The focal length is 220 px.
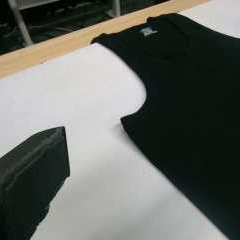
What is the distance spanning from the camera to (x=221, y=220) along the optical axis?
19.2 cm

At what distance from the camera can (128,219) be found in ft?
0.667

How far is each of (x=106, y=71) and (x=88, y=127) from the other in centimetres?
11.2

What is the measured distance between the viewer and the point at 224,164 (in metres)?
0.226

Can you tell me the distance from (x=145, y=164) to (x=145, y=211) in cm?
5.0

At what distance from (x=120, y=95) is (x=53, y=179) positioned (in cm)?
23.9

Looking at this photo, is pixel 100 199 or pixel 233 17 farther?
pixel 233 17

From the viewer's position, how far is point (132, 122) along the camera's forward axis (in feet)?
0.885

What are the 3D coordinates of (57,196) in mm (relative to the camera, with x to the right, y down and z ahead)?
(-60, 75, 225)

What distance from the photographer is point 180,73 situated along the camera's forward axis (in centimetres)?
33.1

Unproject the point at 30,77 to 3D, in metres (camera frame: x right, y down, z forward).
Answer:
(-0.131, -0.063, 0.348)

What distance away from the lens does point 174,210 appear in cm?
20.4

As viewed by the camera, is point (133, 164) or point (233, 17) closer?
point (133, 164)

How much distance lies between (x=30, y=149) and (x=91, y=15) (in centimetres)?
203.2

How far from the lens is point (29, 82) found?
340mm

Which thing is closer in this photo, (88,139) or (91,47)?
(88,139)

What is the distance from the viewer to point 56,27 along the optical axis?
176.9 centimetres
